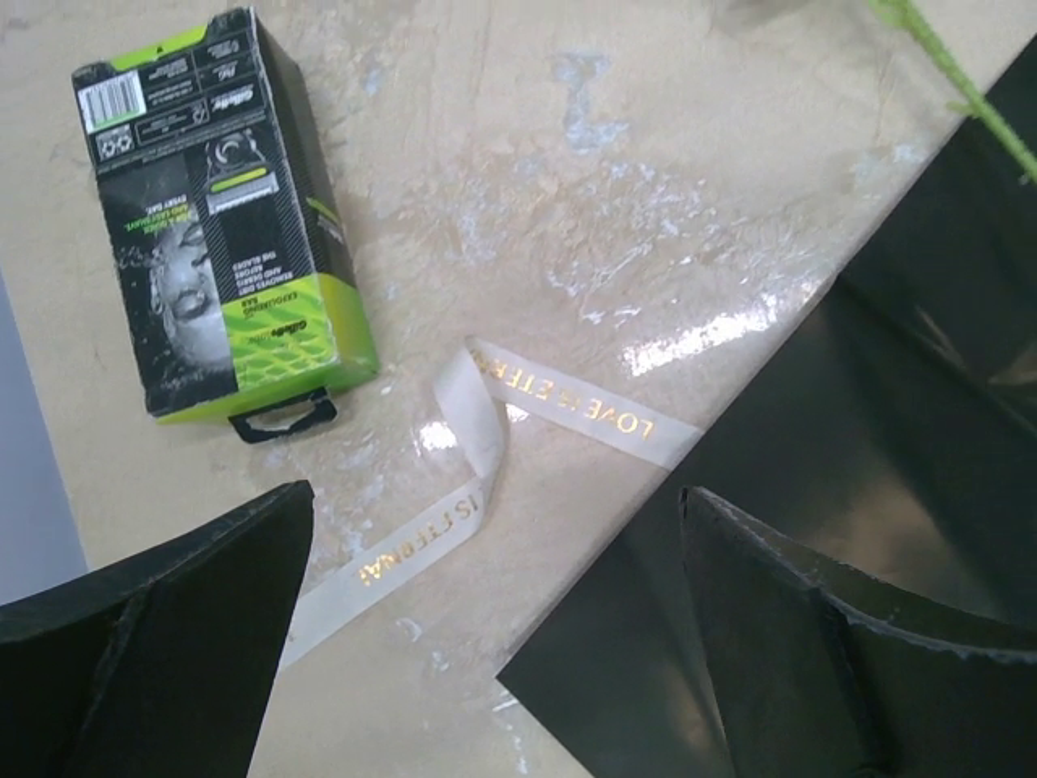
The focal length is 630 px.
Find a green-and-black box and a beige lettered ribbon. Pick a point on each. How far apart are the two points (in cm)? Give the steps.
Green-and-black box: pixel (247, 316), depth ≈ 28.9 cm
Beige lettered ribbon: pixel (483, 376), depth ≈ 32.8 cm
Difference across the image ≈ 10.9 cm
Depth difference = 32.8 − 28.9 = 3.9 cm
Total distance = √(difference across the image² + depth difference²) = √(10.9² + 3.9²) = 11.6 cm
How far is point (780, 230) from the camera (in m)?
0.314
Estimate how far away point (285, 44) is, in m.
0.354
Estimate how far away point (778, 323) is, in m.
0.312
